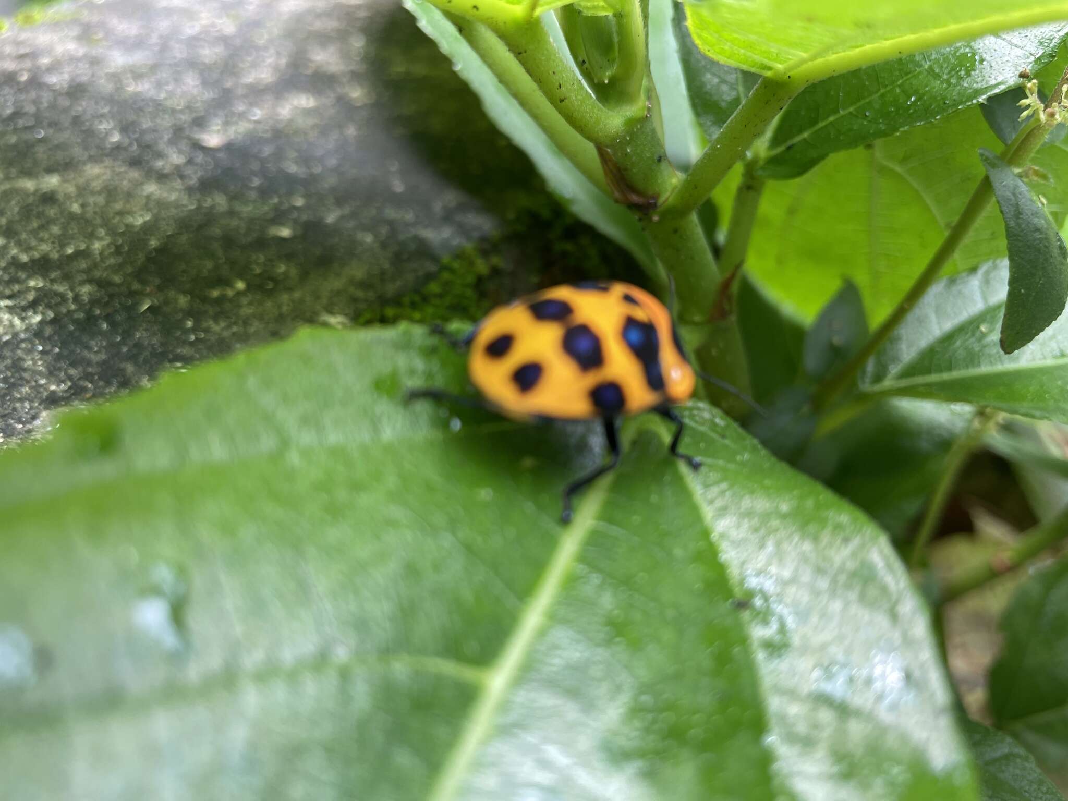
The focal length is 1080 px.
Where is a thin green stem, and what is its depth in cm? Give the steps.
Position in the image: (932, 267)
Endpoints: (817, 410), (1041, 126)
Size in the image = sqrt((1041 - 817)^2 + (410 - 126)^2) = 362 px
Real size ≈ 3.8 cm
Depth = focal length * real size / size in the image = 1080 * 3.8 / 362 = 11.3 cm
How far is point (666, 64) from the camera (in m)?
0.132
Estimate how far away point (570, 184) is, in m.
0.120
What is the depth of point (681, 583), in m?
0.089
